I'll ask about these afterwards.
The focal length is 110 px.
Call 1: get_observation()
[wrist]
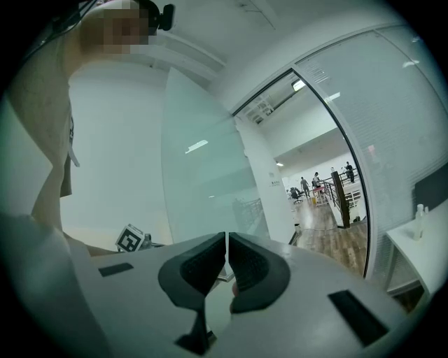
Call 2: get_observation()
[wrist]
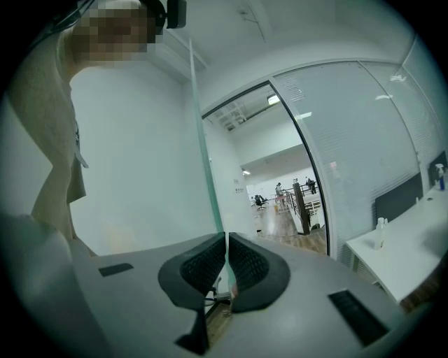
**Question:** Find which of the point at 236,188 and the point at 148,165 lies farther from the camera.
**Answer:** the point at 236,188

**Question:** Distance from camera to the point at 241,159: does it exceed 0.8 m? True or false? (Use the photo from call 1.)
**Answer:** true

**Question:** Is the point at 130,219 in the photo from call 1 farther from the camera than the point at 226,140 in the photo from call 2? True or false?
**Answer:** false

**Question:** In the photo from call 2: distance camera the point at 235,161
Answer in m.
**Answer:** 2.676 m

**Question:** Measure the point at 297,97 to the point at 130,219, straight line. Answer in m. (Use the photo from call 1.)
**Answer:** 3.488 m

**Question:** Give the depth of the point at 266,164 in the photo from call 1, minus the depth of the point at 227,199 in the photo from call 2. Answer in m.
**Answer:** 0.437 m

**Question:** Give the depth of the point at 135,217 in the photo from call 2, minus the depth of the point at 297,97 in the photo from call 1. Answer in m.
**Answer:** -1.472 m

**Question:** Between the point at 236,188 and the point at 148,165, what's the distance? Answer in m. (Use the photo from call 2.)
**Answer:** 1.811 m

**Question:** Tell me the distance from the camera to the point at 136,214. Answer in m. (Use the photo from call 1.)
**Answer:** 0.441 m

